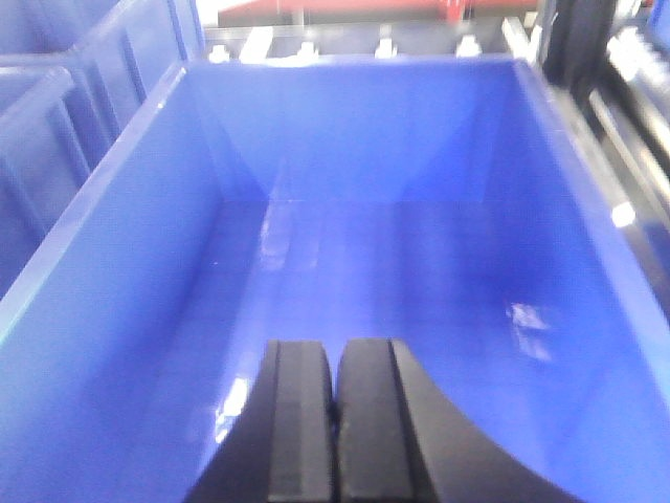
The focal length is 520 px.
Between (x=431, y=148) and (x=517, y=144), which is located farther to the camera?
(x=431, y=148)

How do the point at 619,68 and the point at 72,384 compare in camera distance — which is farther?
the point at 619,68

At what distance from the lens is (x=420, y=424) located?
3.27 inches

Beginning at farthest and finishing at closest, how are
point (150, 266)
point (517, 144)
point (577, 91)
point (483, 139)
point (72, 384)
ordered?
point (577, 91), point (483, 139), point (517, 144), point (150, 266), point (72, 384)

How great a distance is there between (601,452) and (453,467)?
27.0 centimetres

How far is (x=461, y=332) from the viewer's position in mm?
459

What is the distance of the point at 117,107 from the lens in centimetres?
63.8

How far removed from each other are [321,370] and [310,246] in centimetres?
45.4

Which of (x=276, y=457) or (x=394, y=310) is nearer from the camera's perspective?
(x=276, y=457)

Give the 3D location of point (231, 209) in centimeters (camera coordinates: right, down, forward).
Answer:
(-11.8, -2.9, 60.3)

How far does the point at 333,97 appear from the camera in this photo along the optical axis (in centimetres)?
53.0

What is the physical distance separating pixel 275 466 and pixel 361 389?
0.025m

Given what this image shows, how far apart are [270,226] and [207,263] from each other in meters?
0.082

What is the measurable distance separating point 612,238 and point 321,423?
27.8cm

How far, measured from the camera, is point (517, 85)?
1.556 ft

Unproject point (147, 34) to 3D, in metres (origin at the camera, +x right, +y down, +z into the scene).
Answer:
(-0.261, -0.280, 0.732)

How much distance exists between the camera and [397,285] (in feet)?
1.654

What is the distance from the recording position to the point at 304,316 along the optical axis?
0.481m

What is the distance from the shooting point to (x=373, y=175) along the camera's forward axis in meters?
0.583

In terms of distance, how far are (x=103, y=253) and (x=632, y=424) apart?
33.4cm

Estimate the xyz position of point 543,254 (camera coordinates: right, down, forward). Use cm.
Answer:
(15.7, 1.5, 39.1)

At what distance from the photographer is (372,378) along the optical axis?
9.8 centimetres

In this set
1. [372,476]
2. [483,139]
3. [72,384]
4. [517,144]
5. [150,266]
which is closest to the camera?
[372,476]
